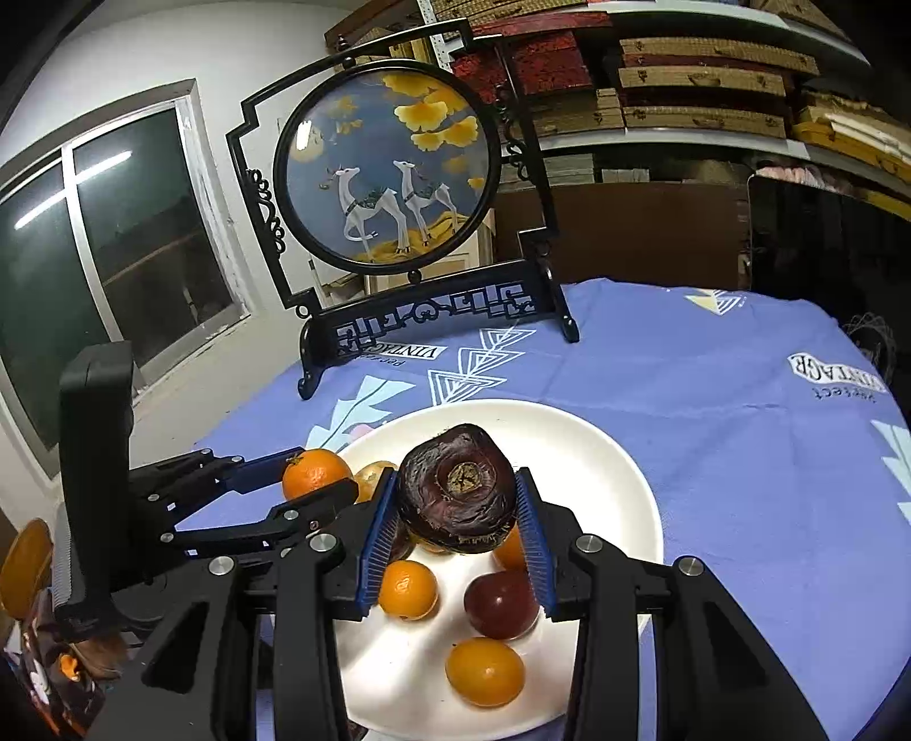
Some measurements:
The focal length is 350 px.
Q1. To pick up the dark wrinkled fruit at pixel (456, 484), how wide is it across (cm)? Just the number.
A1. 3.8

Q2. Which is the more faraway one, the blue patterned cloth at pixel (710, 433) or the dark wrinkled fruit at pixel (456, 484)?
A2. blue patterned cloth

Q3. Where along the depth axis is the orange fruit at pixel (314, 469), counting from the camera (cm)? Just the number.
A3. 18.1

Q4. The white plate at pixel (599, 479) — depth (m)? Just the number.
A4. 0.221

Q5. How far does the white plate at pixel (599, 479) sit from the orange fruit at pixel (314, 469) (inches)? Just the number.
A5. 7.2

